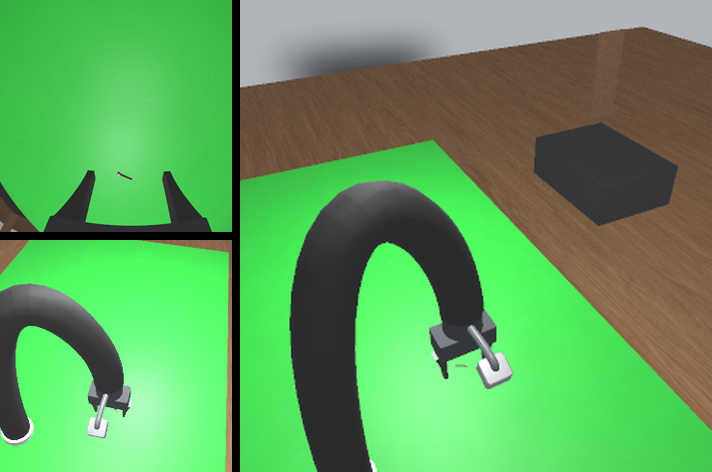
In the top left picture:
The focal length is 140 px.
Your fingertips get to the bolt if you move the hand 1 centimeter left, 3 centimeters down and 3 centimeters forward.
